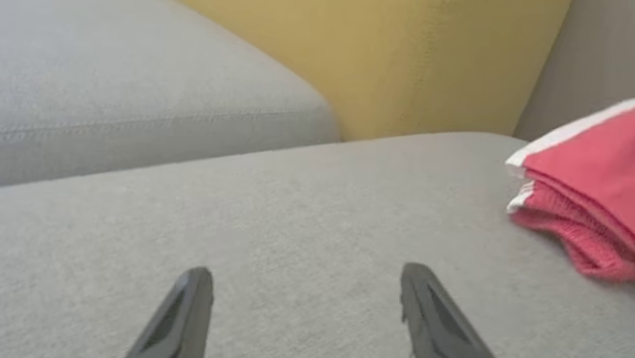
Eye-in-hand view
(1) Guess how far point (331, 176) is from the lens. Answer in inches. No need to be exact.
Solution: The depth is 15 in.
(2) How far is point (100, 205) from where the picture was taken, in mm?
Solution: Estimated at 286 mm.
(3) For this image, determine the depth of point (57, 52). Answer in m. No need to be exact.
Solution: Roughly 0.56 m.
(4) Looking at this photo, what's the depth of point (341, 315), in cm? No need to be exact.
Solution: That's 23 cm.
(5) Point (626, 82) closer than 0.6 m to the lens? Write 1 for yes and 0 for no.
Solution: 0
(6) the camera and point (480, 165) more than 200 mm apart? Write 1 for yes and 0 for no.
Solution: 1
